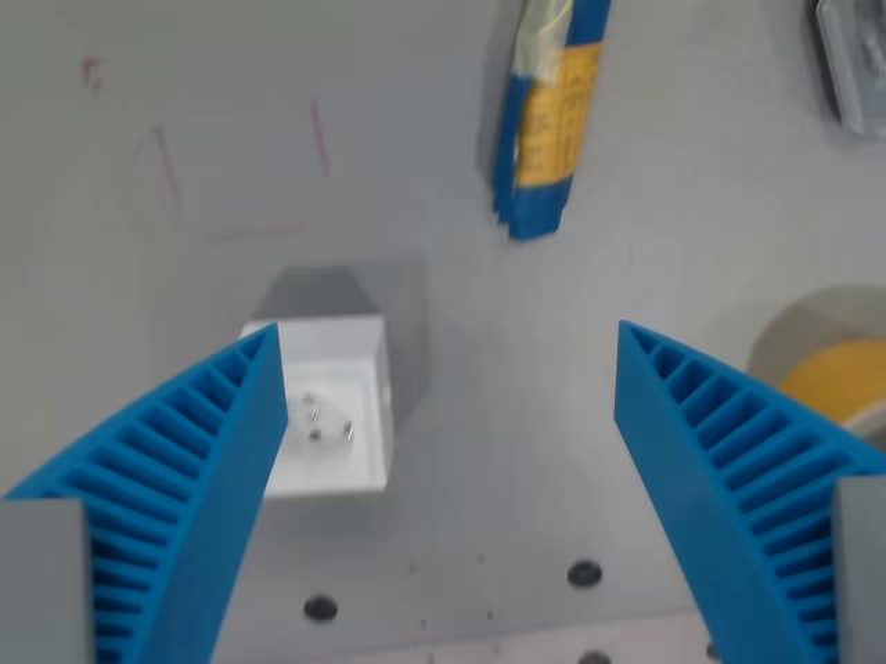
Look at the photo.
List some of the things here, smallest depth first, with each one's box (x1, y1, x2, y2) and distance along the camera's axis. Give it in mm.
1. blue and yellow packet: [491, 0, 611, 241]; 316 mm
2. white box: [242, 270, 395, 498]; 359 mm
3. yellow tape roll: [779, 340, 886, 427]; 366 mm

